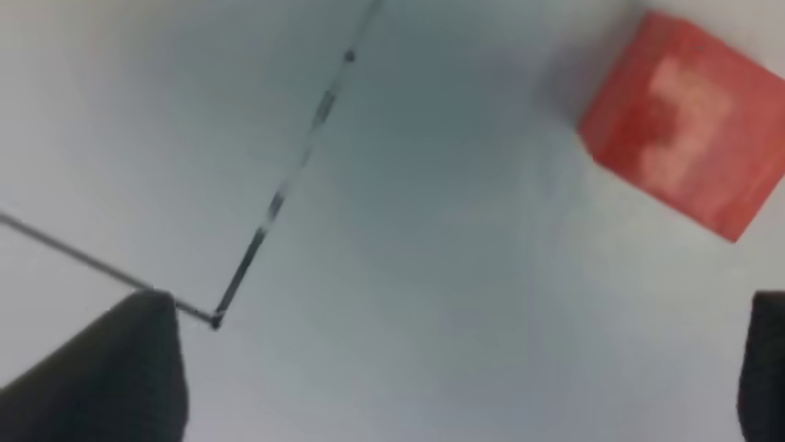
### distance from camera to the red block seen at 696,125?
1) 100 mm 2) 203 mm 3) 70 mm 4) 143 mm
2)

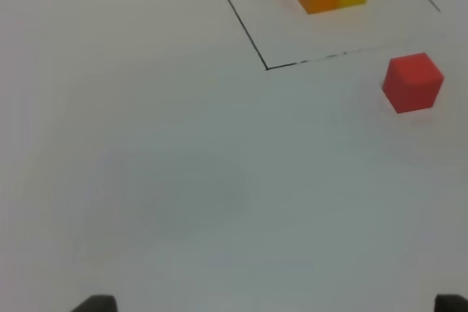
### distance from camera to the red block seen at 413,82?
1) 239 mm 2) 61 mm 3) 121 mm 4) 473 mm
4)

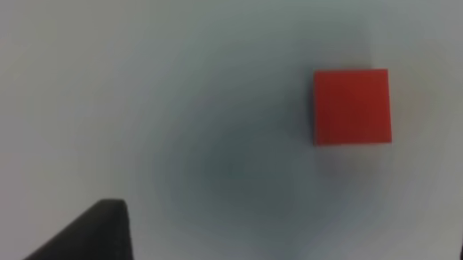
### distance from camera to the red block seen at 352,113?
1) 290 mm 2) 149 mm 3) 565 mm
1)

